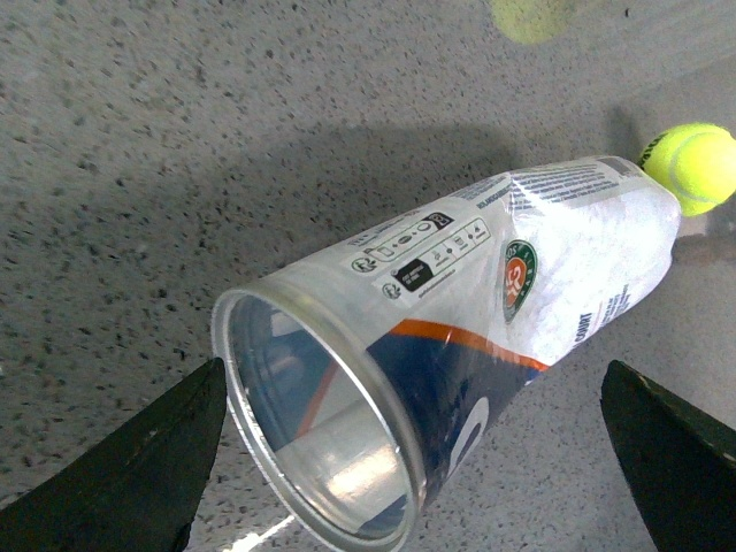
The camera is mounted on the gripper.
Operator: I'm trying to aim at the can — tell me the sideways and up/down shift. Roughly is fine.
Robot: Shift it 1 cm left and 1 cm up.
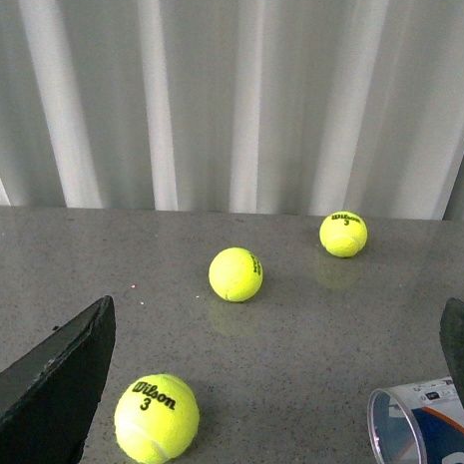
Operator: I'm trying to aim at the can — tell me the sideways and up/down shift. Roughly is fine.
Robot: Shift it 11 cm right and 19 cm down.
